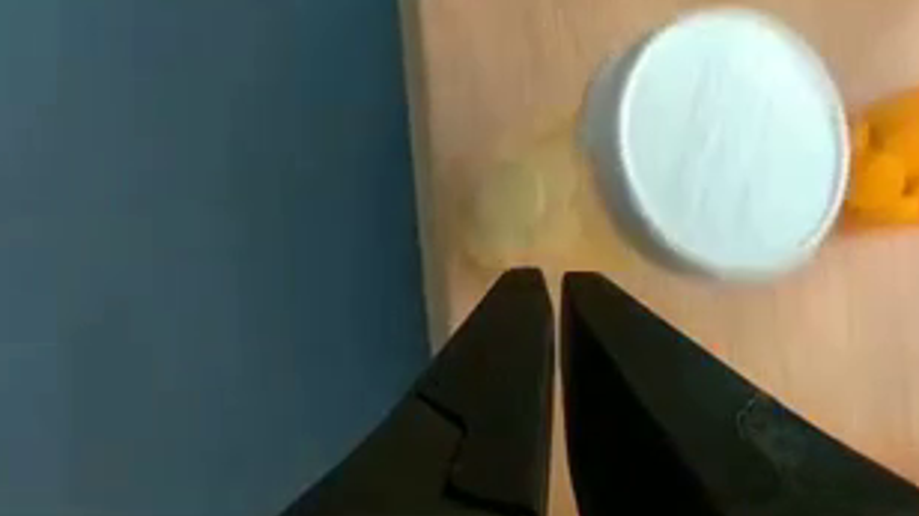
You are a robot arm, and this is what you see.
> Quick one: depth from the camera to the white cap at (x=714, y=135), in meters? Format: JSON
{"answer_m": 0.102}
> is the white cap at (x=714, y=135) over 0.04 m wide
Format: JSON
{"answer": false}
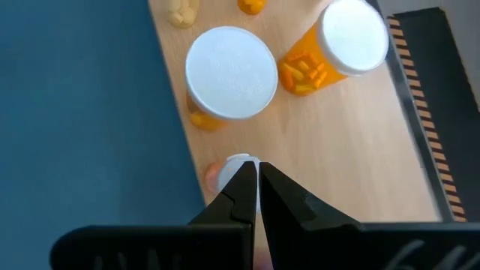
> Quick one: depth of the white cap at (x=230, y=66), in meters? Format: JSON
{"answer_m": 0.117}
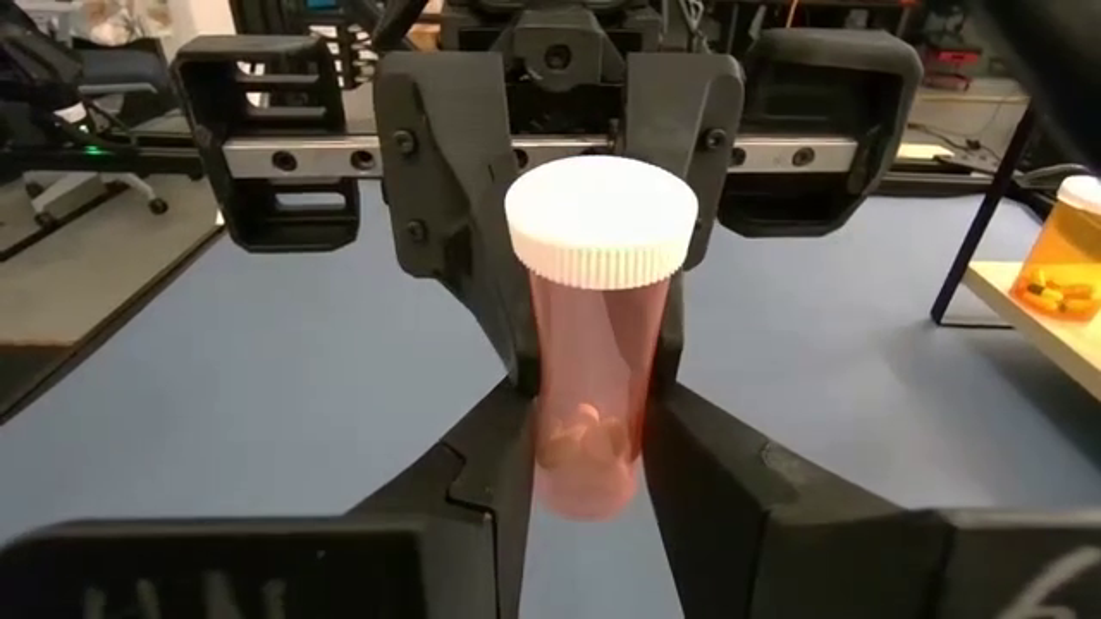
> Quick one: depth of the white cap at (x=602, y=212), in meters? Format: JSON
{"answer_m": 0.078}
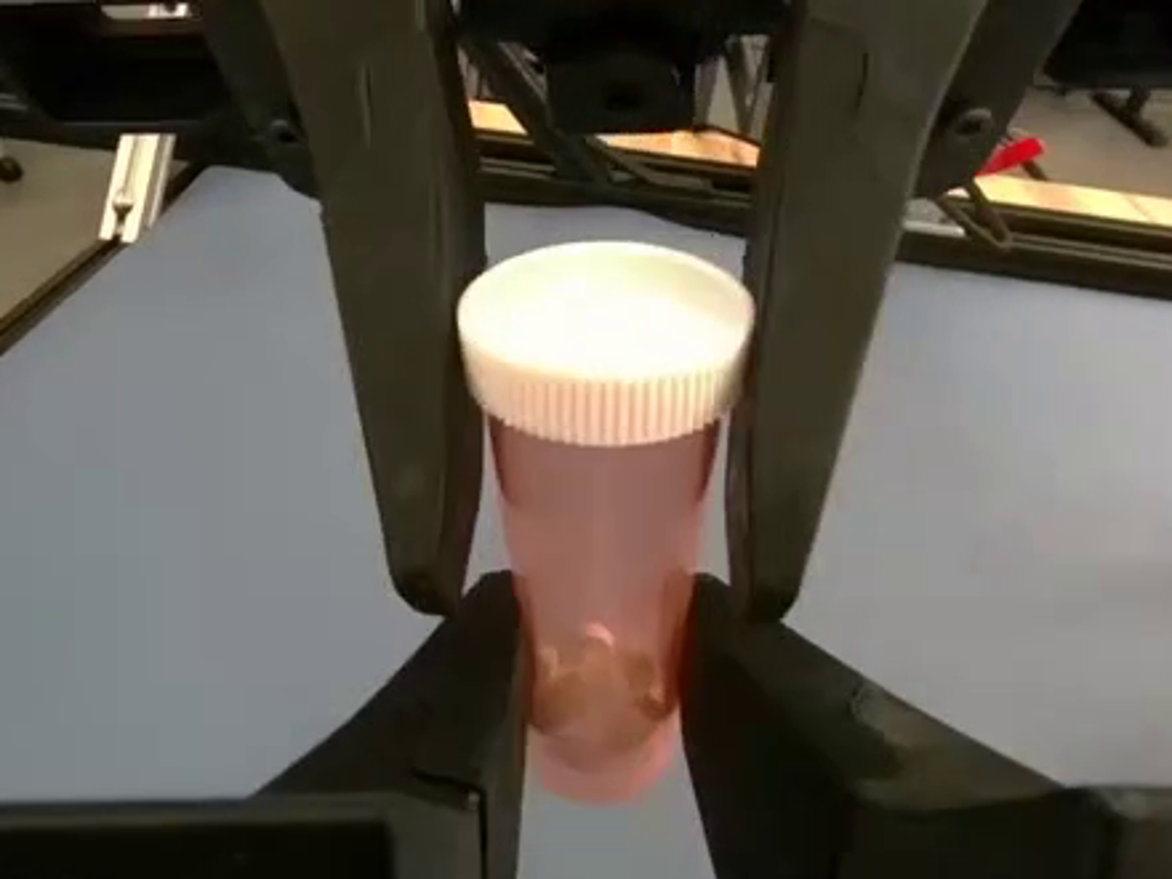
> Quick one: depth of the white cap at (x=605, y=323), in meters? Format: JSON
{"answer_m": 0.071}
